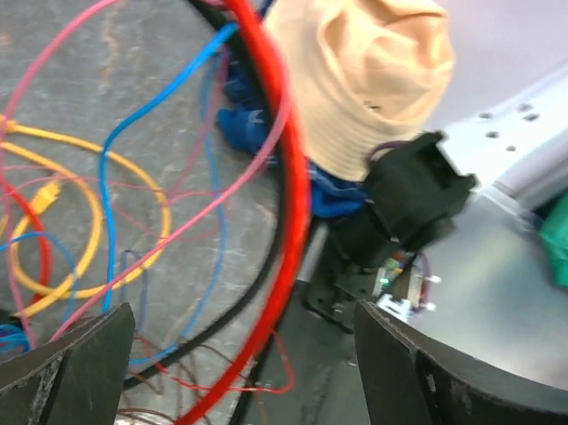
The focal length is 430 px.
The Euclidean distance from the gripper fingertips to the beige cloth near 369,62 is 39.2 centimetres.
